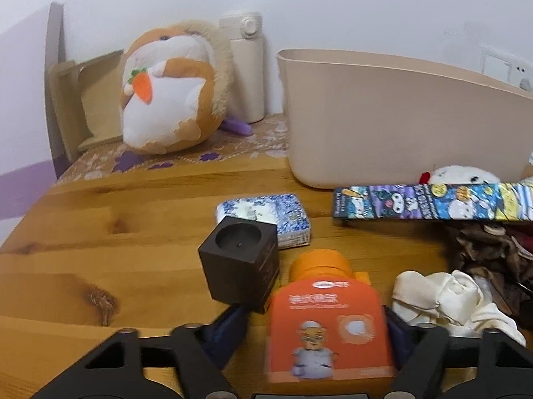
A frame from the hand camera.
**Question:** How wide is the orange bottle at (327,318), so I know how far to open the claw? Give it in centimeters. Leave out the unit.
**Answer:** 4.8

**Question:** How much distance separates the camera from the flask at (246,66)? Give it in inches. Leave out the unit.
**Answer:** 15.0

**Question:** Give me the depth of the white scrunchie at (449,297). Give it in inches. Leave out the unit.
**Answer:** 5.3

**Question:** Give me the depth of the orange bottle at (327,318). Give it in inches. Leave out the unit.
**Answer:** 4.6

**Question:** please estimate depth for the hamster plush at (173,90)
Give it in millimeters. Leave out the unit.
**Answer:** 283

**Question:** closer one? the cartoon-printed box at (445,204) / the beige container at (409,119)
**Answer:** cartoon-printed box

